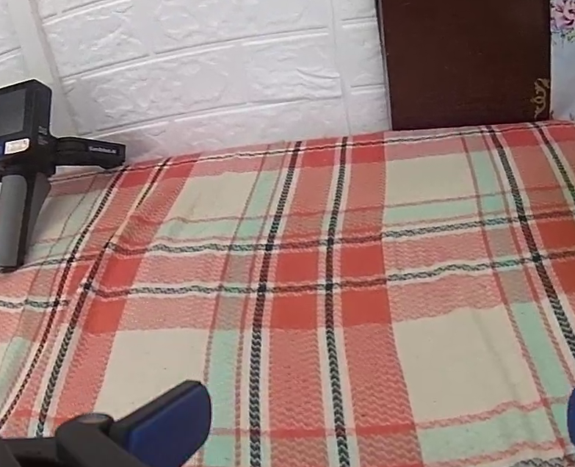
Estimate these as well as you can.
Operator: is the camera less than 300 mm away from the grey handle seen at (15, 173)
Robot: Nope.
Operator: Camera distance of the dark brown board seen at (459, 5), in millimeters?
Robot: I'd estimate 478 mm.
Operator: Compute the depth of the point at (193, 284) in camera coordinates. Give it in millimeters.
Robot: Maybe 408 mm.
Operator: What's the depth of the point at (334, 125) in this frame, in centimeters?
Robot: It's about 58.4 cm away.
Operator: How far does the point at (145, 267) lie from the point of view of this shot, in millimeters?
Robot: Somewhere near 436 mm.
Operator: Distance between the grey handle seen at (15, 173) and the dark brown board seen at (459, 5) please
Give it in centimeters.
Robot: Looks like 46.0 cm.
